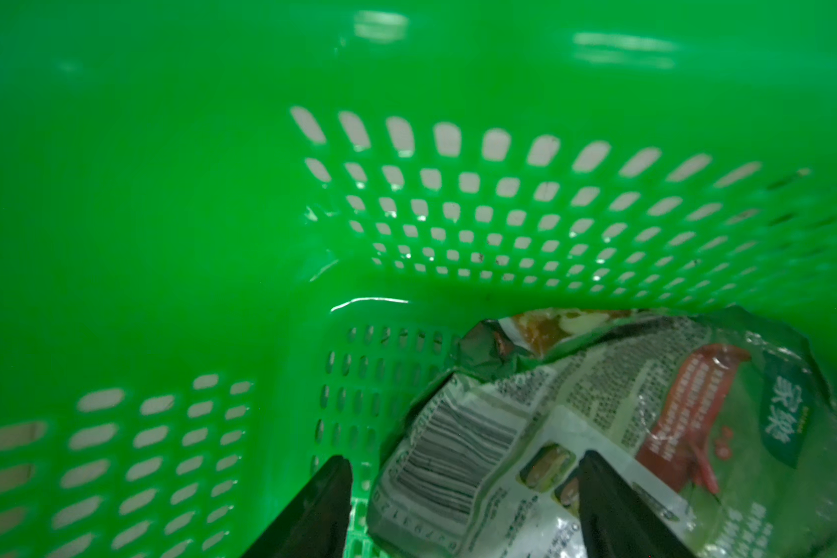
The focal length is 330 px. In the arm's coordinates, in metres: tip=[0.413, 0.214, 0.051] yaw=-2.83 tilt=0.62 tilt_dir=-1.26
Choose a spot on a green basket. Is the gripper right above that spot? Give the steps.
Green basket: at (652, 200)
Going straight down, the gripper lands at: (462, 468)
Gap right in the picture ≈ 0.036 m
Gap up in the picture ≈ 0.060 m
Picture right, in the arm's axes = (cos(yaw), sin(yaw)) = (cos(-2.83), sin(-2.83)) = (-0.952, -0.307)
Picture up, in the arm's axes = (-sin(yaw), cos(yaw)) = (0.307, -0.952)
Move = gap right × picture right + gap up × picture up = 0.036 × (-0.952, -0.307) + 0.060 × (0.307, -0.952) = (-0.016, -0.068) m
Target = tip + move = (0.413, 0.214) + (-0.016, -0.068) = (0.397, 0.146) m
Distance to move = √((-0.016)² + (-0.068)²) = 0.070 m
Lined up (within 0.02 m)? 0.070 ≥ 0.02, so no
